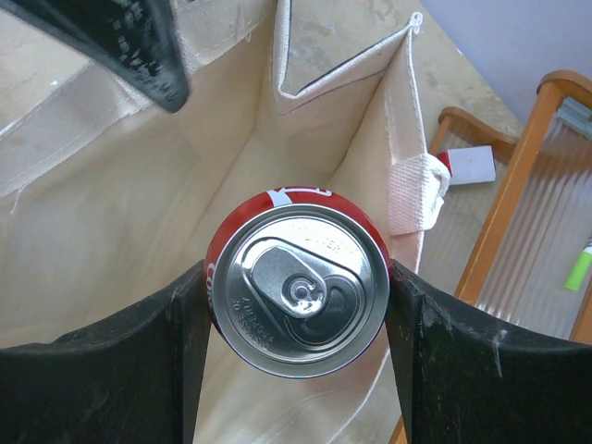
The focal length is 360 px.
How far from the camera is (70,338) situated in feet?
0.248

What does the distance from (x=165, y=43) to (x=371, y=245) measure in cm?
9.3

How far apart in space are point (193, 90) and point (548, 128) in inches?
13.27

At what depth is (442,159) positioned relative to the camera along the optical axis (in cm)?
48.6

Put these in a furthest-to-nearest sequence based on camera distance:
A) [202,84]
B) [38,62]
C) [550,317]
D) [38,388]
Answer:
1. [38,62]
2. [550,317]
3. [202,84]
4. [38,388]

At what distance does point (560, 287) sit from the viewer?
353mm

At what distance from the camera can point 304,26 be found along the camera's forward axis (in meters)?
0.501

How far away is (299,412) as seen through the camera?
198mm

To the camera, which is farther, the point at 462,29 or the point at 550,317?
the point at 462,29

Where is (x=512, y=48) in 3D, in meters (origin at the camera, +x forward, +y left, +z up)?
(0.477, -0.280, 0.237)

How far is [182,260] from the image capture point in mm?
420

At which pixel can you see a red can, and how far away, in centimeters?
[298, 287], 11.0 centimeters

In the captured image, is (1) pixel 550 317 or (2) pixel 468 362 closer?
(2) pixel 468 362

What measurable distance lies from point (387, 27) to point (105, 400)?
0.580 meters

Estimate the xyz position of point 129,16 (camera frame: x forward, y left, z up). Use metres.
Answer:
(0.111, 0.053, 0.065)

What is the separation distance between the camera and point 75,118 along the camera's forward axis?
0.202 meters

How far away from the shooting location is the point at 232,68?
0.246 meters

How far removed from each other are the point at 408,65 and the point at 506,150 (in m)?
0.393
